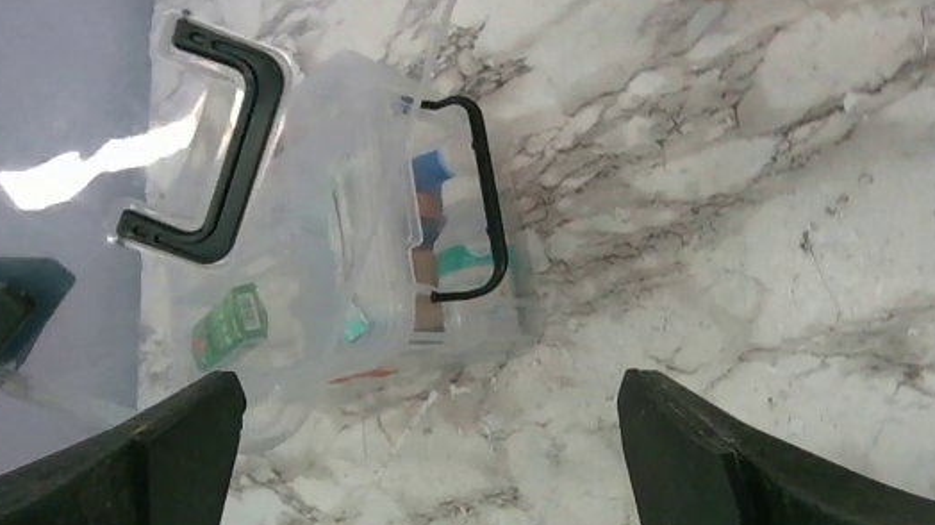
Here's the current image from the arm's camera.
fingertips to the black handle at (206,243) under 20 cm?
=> Yes.
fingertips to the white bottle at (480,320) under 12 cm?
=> No.
